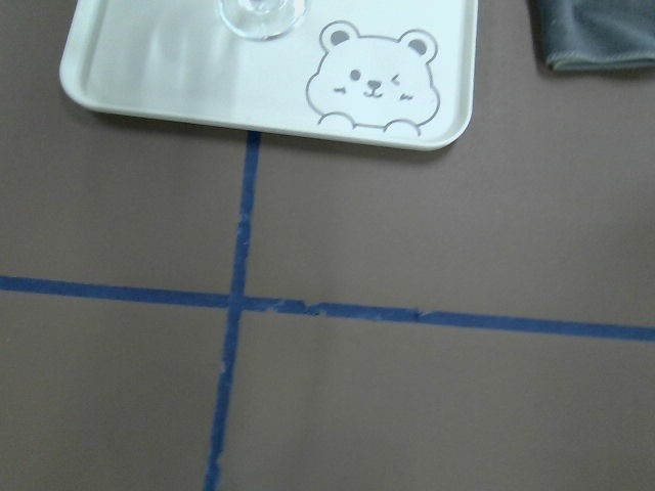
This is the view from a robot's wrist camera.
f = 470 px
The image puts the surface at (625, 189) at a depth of 14.1 inches.
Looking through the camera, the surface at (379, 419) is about 12.5 inches away.
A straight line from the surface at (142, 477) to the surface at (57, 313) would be 4.9 inches long.
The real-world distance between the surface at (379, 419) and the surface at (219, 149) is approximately 8.8 inches.
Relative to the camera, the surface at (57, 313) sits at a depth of 12.8 inches.
